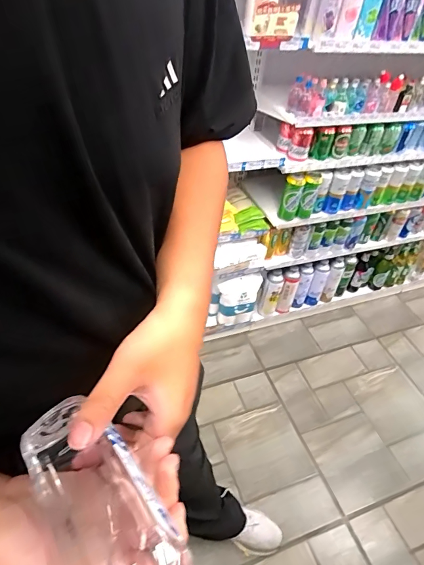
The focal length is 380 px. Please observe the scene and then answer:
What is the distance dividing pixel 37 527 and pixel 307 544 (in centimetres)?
124.8

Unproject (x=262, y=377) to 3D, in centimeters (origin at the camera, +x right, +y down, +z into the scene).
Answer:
(21.6, 40.4, 158.3)

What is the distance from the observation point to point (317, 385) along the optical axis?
1596 millimetres

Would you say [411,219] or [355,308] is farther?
[355,308]

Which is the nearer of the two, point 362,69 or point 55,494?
point 55,494

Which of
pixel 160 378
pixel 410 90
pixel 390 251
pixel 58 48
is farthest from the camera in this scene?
pixel 390 251

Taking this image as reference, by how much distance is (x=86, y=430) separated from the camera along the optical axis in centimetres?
23.8

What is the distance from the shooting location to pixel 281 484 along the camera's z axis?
1.305 m

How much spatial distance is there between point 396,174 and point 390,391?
0.902 metres

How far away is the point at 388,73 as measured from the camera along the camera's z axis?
1.216 m

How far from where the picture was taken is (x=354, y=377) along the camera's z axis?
1653mm

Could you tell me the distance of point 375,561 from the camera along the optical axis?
3.772 feet

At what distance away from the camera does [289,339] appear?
1.743m

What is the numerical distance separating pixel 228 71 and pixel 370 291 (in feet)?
5.807

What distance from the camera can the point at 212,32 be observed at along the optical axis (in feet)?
1.016

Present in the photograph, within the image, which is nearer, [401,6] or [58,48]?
[58,48]

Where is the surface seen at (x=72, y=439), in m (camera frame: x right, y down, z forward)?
(-0.087, 0.099, 0.233)

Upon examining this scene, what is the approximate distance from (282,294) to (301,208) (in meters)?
0.446

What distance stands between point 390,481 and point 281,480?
396mm

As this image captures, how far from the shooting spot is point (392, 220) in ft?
5.366

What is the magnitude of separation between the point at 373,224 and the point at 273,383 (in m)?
0.795

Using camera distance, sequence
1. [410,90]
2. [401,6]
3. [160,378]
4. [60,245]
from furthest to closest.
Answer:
1. [410,90]
2. [401,6]
3. [160,378]
4. [60,245]

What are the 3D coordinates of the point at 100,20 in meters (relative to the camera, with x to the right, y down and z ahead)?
(-0.058, -0.137, 0.198)
